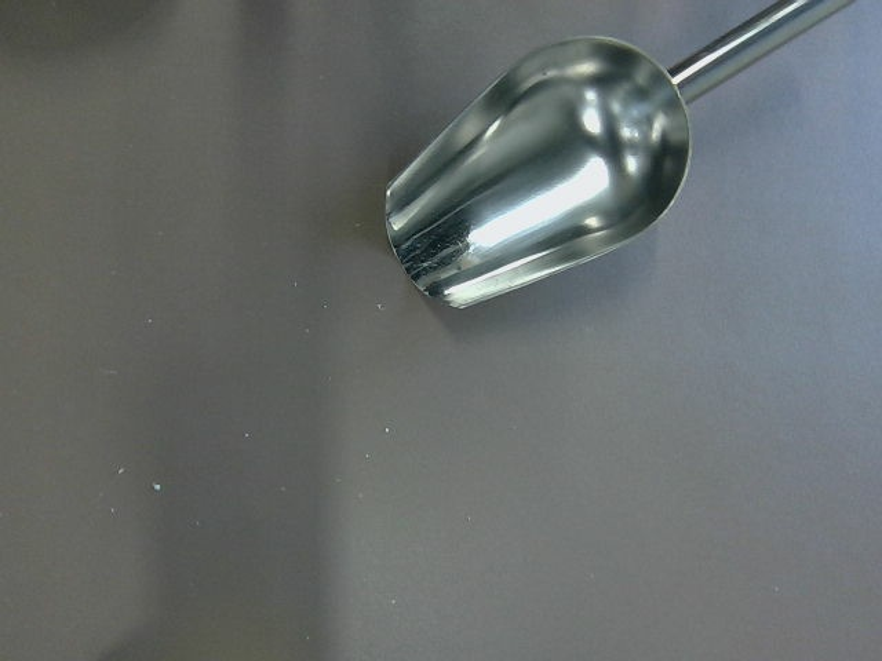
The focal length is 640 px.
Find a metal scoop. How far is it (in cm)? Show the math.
Location: (545, 174)
Edges: (548, 47), (677, 192)
Size in the image = √((677 - 548)² + (192 - 47)²) = 194 px
True size ≈ 8.9 cm
Depth = focal length · true size / size in the image = 640 · 8.9 / 194 = 29.4 cm
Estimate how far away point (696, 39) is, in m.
0.333
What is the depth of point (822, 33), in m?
0.335
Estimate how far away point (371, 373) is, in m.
0.324
